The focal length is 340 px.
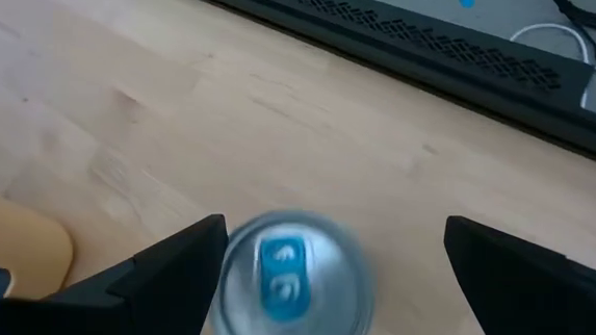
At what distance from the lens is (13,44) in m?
0.350

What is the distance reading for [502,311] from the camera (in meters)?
0.078

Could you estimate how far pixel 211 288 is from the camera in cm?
9.5

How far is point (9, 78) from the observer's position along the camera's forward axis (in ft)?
1.111

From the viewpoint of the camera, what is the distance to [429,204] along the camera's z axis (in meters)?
0.225

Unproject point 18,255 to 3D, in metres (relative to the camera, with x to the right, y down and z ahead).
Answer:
(-0.192, 0.060, 0.233)

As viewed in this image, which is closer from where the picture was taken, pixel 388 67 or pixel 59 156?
pixel 388 67

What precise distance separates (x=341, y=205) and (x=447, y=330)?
10.2cm

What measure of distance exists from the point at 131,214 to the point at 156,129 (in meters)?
0.073

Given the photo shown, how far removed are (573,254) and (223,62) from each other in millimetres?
286

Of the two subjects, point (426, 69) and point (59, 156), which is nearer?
point (426, 69)

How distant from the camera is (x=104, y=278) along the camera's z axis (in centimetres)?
6.4

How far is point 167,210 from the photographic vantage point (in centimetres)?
26.6

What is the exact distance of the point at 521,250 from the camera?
77 millimetres

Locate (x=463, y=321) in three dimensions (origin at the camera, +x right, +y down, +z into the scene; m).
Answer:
(0.102, 0.095, 0.205)

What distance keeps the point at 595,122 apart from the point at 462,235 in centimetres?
17.4

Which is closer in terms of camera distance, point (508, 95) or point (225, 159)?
point (508, 95)
